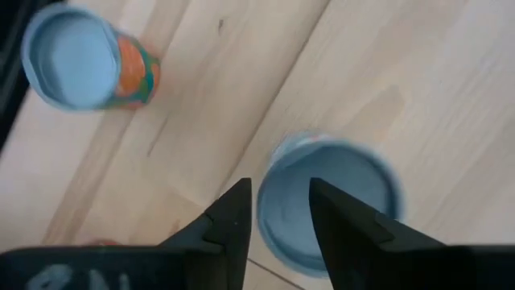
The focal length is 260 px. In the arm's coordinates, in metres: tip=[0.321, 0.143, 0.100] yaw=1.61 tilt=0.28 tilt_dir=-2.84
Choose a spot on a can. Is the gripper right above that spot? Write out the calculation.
Can: pixel (92, 68)
Going straight down, the gripper lands at: (281, 184)
Offset right in the picture ≈ -0.118 m
Offset up in the picture ≈ 0.062 m
Picture right, in the arm's axes = (cos(yaw), sin(yaw)) = (cos(1.61), sin(1.61)) = (-0.039, 0.999)
Picture up, in the arm's axes = (-sin(yaw), cos(yaw)) = (-0.999, -0.039)
Move = offset right × picture right + offset up × picture up = -0.118 × (-0.039, 0.999) + 0.062 × (-0.999, -0.039) = (-0.057, -0.120) m
New position = tip + move = (0.321, 0.143) + (-0.057, -0.120) = (0.264, 0.023) m
Length of the move = √((-0.057)² + (-0.120)²) = 0.133 m
Lined up (within 0.02 m)? 0.133 ≥ 0.02, so no
